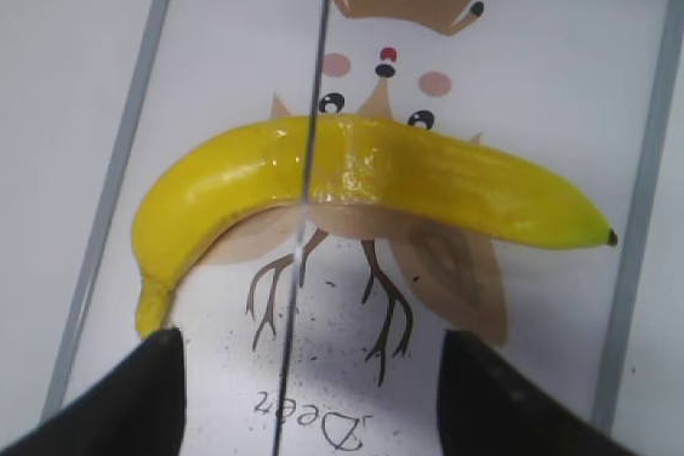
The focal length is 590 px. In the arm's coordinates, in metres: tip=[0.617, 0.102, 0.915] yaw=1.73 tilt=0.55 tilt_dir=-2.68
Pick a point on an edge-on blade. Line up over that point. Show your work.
Edge-on blade: pixel (309, 159)
Where the gripper would land: (360, 347)
Offset right in the picture ≈ -0.015 m
Offset up in the picture ≈ 0.069 m
Picture right, in the arm's axes = (cos(yaw), sin(yaw)) = (cos(1.73), sin(1.73)) = (-0.159, 0.987)
Picture up, in the arm's axes = (-sin(yaw), cos(yaw)) = (-0.987, -0.159)
Move = offset right * picture right + offset up * picture up = -0.015 * (-0.159, 0.987) + 0.069 * (-0.987, -0.159) = (-0.066, -0.026) m
New position = tip + move = (0.617, 0.102) + (-0.066, -0.026) = (0.551, 0.076) m
Distance to move = sqrt((-0.066)^2 + (-0.026)^2) = 0.071 m
Lined up before the move (within 0.02 m)? 0.071 >= 0.02, so no
